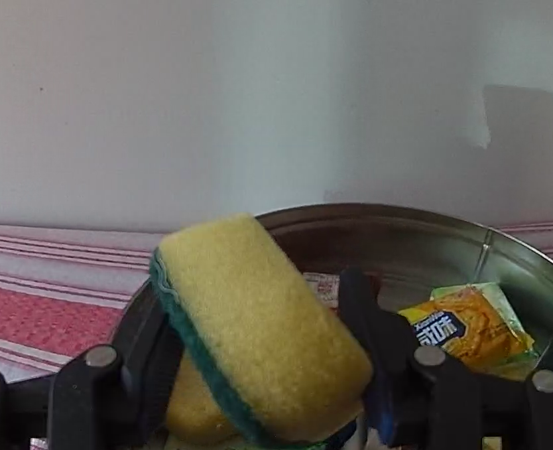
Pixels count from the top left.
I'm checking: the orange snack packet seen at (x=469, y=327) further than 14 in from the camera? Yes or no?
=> no
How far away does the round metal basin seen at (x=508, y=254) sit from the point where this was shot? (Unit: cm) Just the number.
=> 23.2
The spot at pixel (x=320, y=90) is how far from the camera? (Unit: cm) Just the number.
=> 28.0
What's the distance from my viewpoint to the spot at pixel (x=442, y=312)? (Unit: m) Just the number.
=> 0.191
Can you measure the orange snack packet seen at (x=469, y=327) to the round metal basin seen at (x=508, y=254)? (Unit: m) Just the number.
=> 0.082
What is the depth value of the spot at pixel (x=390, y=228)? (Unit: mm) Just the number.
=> 260
